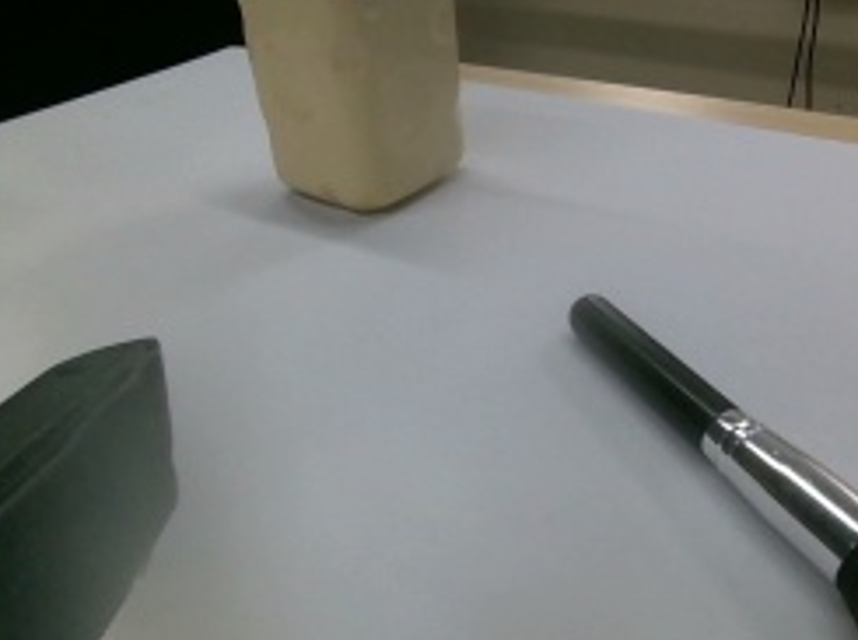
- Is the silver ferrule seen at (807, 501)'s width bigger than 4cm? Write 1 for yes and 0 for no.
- 0
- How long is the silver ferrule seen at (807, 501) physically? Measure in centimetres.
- 4.8cm
